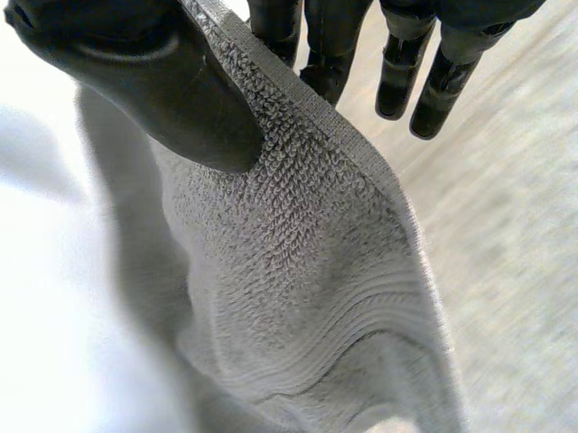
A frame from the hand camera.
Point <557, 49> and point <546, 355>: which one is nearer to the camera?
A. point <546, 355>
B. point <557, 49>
A
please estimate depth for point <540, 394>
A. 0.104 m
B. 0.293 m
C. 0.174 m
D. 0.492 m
D
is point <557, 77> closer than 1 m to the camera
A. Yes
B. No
A
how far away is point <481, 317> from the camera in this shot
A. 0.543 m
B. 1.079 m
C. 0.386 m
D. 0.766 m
A
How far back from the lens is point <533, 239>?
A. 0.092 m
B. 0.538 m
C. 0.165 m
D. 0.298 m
B
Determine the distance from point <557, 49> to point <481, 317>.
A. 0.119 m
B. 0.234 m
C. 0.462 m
C
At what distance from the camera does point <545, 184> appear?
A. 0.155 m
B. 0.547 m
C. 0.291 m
B
